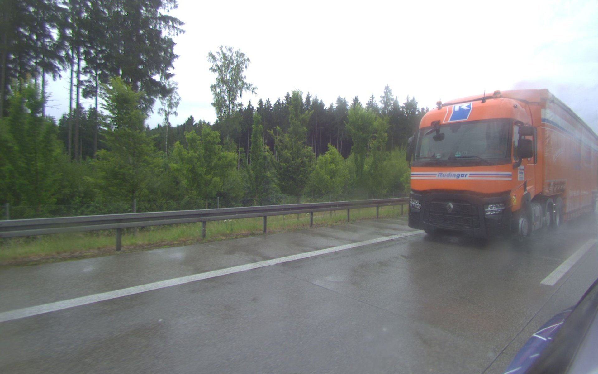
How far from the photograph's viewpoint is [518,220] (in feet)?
23.3

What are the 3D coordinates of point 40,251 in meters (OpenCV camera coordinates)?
(-5.90, 1.51, 7.18)

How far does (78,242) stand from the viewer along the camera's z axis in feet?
25.3

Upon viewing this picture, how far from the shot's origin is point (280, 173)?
14.7m

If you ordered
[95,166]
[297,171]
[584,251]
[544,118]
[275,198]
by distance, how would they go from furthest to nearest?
[275,198] → [297,171] → [95,166] → [544,118] → [584,251]

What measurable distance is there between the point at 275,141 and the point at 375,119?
21.5 ft

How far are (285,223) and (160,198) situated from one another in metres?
18.0

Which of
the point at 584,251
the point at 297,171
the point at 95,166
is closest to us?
the point at 584,251

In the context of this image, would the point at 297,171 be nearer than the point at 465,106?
No

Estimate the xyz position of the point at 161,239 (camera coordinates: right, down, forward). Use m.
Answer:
(-3.76, 1.52, 8.74)

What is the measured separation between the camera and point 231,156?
40.2 ft

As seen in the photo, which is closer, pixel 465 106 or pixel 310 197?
pixel 465 106

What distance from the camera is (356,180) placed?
1812 cm

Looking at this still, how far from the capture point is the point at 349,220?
1205 centimetres

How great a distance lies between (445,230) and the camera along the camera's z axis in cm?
781

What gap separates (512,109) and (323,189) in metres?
10.2

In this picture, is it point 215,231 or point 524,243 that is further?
point 215,231

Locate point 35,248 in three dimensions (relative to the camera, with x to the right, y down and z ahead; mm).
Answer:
(-6357, 1533, 7568)

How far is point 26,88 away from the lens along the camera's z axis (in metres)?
8.36

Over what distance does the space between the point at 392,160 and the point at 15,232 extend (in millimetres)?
18469

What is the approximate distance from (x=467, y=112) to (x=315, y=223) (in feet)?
20.8

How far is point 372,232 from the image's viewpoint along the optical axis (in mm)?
9428

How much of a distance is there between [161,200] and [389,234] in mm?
20997
